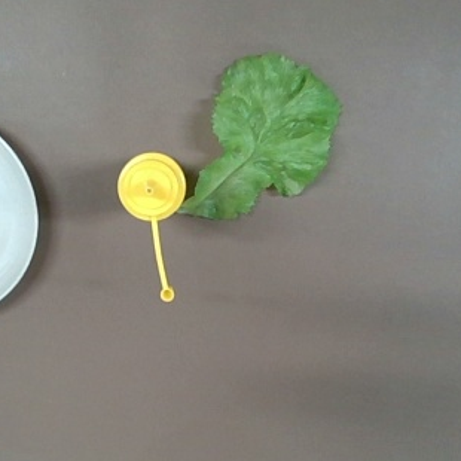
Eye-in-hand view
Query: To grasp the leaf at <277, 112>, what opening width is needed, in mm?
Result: ~105mm.
